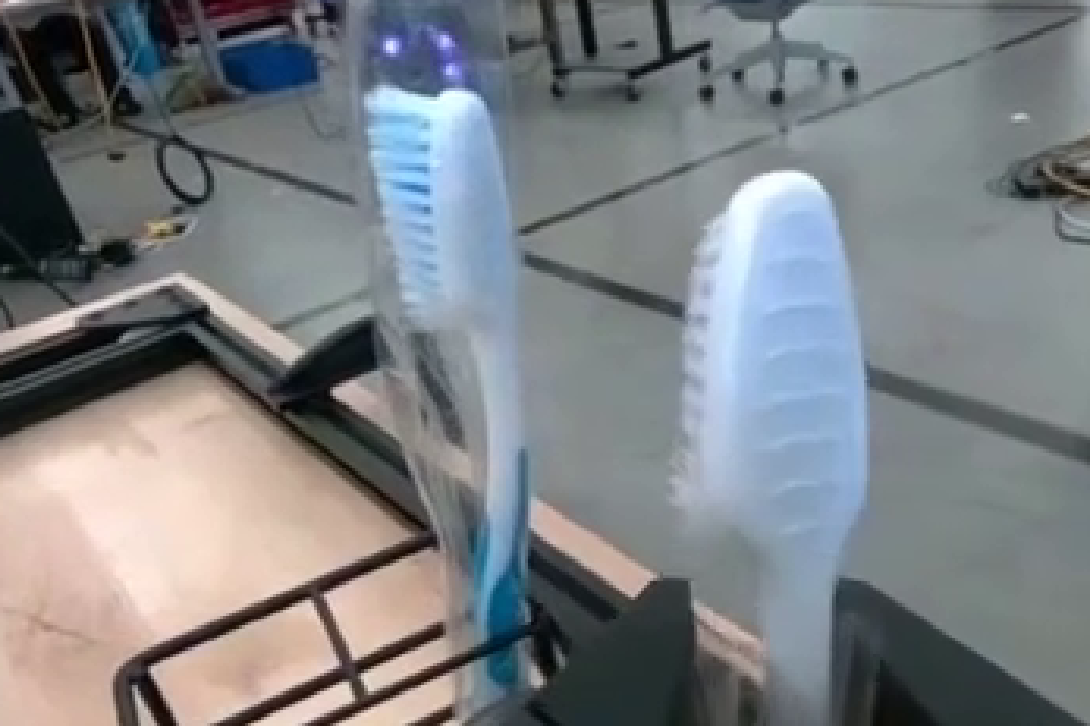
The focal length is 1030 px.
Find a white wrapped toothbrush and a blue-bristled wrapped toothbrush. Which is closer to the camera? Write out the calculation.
White wrapped toothbrush: pixel (768, 350), depth ≈ 8.4 cm
Blue-bristled wrapped toothbrush: pixel (447, 319), depth ≈ 14.3 cm
Compare the depths: 8.4 < 14.3
Answer: white wrapped toothbrush
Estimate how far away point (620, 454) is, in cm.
204.2
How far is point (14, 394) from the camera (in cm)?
53.2
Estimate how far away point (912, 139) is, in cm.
356.4
